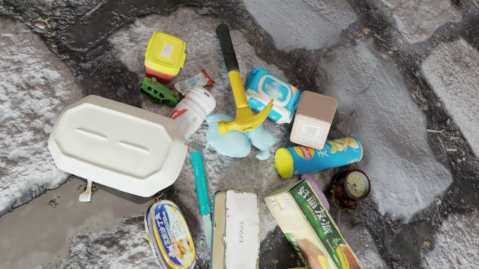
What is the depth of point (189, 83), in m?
0.773
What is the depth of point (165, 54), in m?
0.708
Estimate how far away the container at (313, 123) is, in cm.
80.1
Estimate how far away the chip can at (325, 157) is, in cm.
82.4
